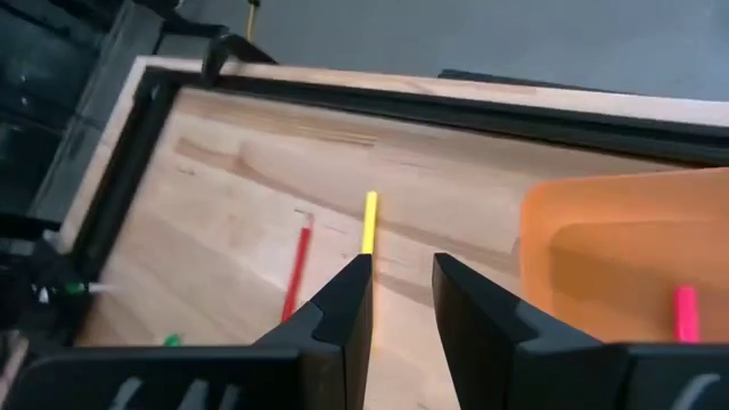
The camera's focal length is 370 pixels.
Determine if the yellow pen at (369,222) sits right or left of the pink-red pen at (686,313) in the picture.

Left.

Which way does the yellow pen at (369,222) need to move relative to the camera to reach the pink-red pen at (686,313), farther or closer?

Closer.

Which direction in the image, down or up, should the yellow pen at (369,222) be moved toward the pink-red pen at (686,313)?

Down.

